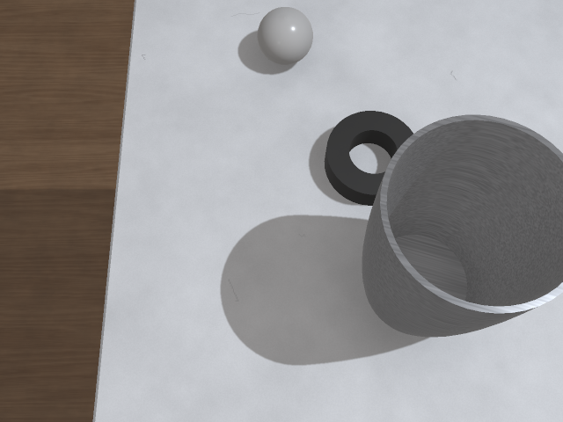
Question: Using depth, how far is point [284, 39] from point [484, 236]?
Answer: about 7 inches

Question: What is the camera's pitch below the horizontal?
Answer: about 69°

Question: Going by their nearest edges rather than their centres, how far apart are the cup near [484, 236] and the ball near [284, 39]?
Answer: about 5 inches

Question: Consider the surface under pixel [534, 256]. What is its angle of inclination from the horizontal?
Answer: about 87°

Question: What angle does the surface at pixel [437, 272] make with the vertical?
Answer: about 90°

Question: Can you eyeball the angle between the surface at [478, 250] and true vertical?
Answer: about 8°

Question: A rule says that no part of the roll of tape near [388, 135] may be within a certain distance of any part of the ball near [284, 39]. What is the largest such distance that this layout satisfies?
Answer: about 2 inches

